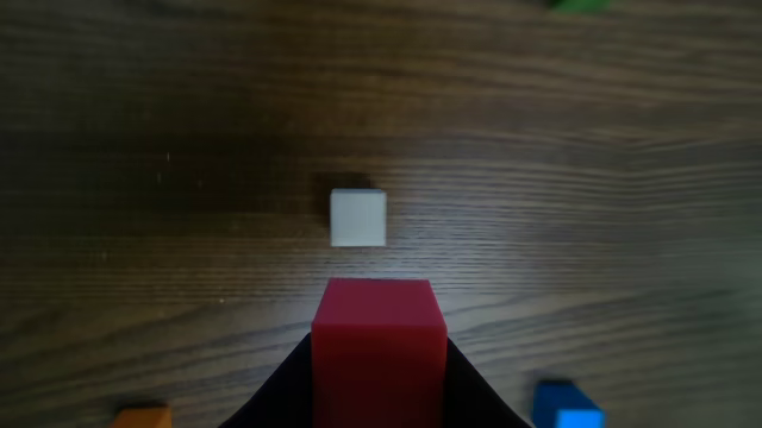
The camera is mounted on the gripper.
**Question:** how wide would u say the white cube seen at (356, 219) is
(in mm) No need to be exact. Answer in JSON.
**Answer:** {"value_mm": 28}

**Question:** From the camera's point of view, is the red cube seen at (380, 339) or the blue cube seen at (566, 403) farther away? Answer in JSON.
**Answer:** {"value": "blue cube"}

**Question:** What distance is the wooden counter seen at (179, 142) from the camera at (mm)? No need to be exact. Answer in JSON.
**Answer:** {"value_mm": 196}

